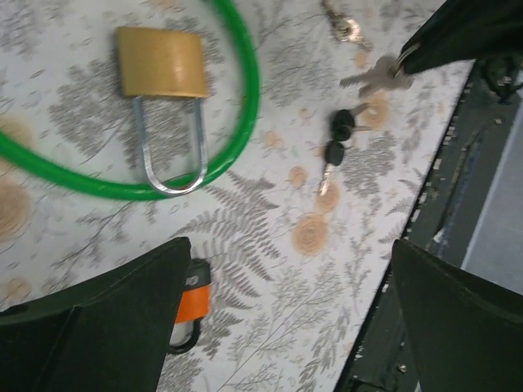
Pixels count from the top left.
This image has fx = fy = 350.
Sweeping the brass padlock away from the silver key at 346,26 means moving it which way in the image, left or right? left
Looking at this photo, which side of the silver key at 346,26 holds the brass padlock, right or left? left
